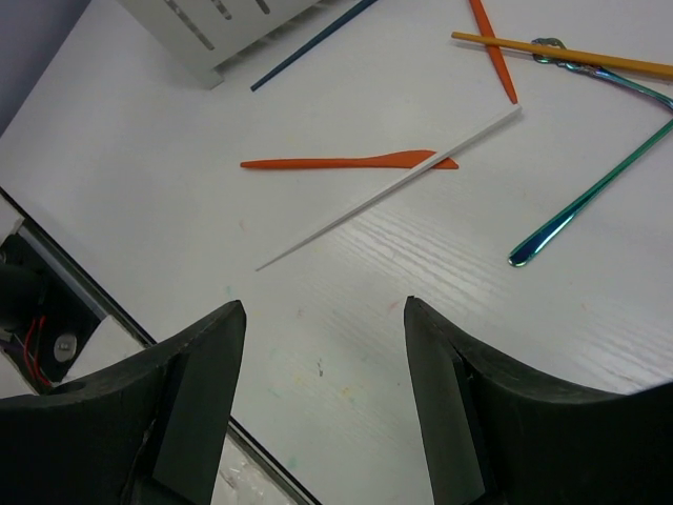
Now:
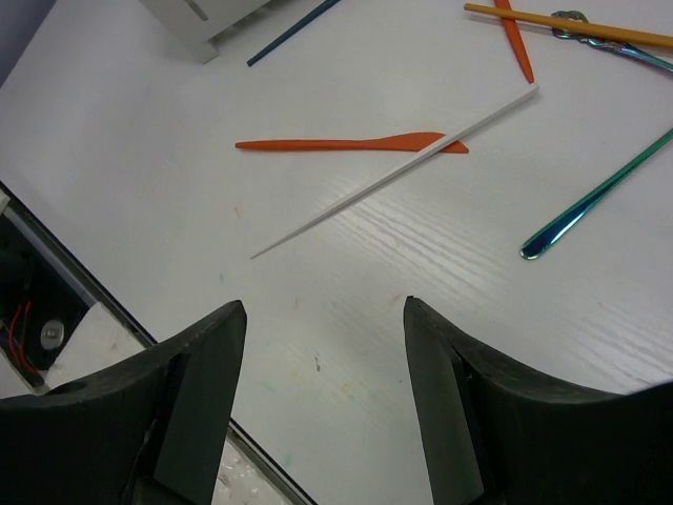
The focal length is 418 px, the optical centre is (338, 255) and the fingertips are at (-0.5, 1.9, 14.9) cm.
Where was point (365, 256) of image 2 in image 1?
[363, 266]
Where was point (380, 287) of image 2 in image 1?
[378, 296]
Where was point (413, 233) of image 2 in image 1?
[408, 244]
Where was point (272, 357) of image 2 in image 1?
[277, 364]
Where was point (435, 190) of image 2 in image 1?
[428, 204]
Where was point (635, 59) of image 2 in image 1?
[608, 81]
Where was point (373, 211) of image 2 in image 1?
[371, 224]
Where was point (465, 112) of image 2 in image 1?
[455, 130]
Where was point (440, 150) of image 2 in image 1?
[432, 167]
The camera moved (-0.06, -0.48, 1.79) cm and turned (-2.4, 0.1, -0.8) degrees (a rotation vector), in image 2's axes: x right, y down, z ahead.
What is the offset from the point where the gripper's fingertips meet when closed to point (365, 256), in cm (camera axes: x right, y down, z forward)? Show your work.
Match in image 1: (363, 266)
Lens distortion: small
With the camera's turn undone = (363, 266) rotated by (2.4, -0.1, 0.8) degrees = (362, 249)
Parallax in y = 249 - 256 = -7 px, too small to triangulate
Estimated depth ≈ 28.7 cm
Right of the camera = (x - centre x) × depth / focal length = (365 - 338) × 28.7 / 418 = 1.9 cm
Down from the camera = (y - centre y) × depth / focal length = (256 - 255) × 28.7 / 418 = 0.1 cm
Offset = (right, down, depth) - fingertips = (1.9, 0.1, 28.7) - (-0.5, 1.9, 14.9) = (2.4, -1.8, 13.8) cm
Between the fingers? no
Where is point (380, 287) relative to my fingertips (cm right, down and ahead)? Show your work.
Match in image 1: (378, 296)
Lens distortion: small
With the camera's turn undone = (378, 296) rotated by (2.4, -0.1, 0.8) degrees = (377, 279)
Parallax in y = 279 - 287 = -8 px, too small to triangulate
Estimated depth ≈ 27.8 cm
Right of the camera = (x - centre x) × depth / focal length = (380 - 338) × 27.8 / 418 = 2.8 cm
Down from the camera = (y - centre y) × depth / focal length = (287 - 255) × 27.8 / 418 = 2.1 cm
Offset = (right, down, depth) - fingertips = (2.8, 2.1, 27.8) - (-0.5, 1.9, 14.9) = (3.3, 0.2, 12.9) cm
Between the fingers? no
